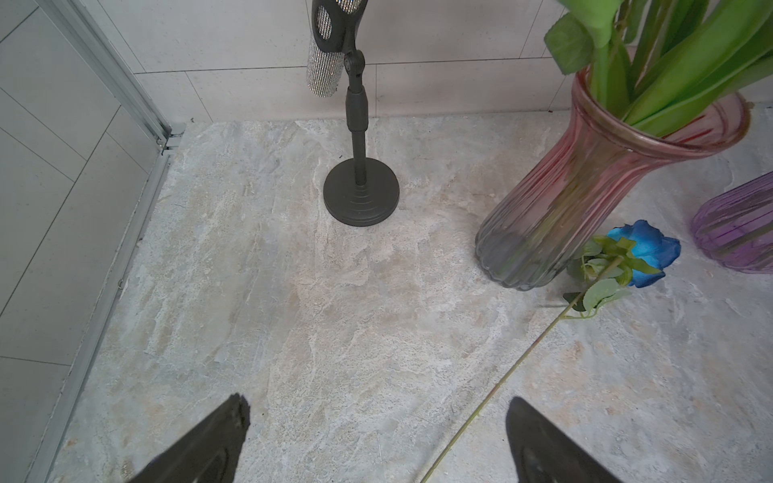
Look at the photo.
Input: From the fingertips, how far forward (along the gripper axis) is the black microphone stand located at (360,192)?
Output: 32.2 cm
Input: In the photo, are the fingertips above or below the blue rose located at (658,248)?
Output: below
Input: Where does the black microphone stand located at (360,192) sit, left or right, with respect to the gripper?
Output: left
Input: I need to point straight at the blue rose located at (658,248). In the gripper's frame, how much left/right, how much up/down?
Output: right 32.1 cm, down 4.8 cm
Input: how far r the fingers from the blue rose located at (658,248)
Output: 38.8 cm
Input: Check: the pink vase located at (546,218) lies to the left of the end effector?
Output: no
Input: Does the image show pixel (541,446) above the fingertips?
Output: no
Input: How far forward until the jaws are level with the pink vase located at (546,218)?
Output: 17.9 cm
